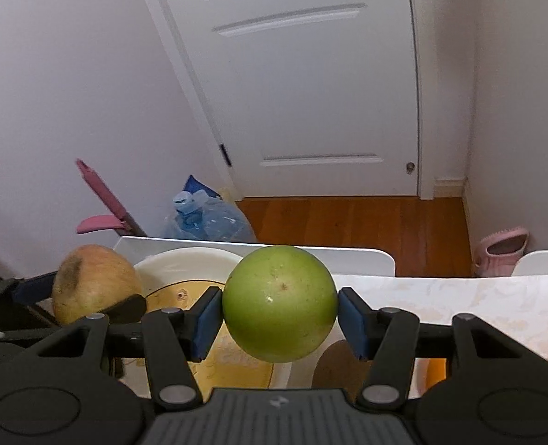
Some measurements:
**What is the distance between the pink slipper at column 500, row 246 and the green apple at column 280, row 303, measured point to point? Use centimeters. Return JSON.**
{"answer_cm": 65.9}

**What is the Euclidean distance between the bowl at column 190, row 259 and the russet apple at column 97, row 282? Use centimeters. Return JSON.**
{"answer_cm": 11.8}

**What depth would a depth sensor at the camera report for the bowl at column 190, row 259? Use centimeters. Return JSON.**
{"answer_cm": 31.6}

**Need depth of the russet apple at column 97, row 282 from the camera. Use centimeters. Return JSON.**
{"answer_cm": 20.4}

**How much is the distance from the pale floral cloth at column 481, row 303 to point column 226, row 229? Use centimeters. Return JSON.**
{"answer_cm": 74.9}

**Estimate the real-world distance between point column 487, row 21 and the pink dustpan handle at column 105, row 193. Use centimeters. Return JSON.**
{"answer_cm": 95.1}

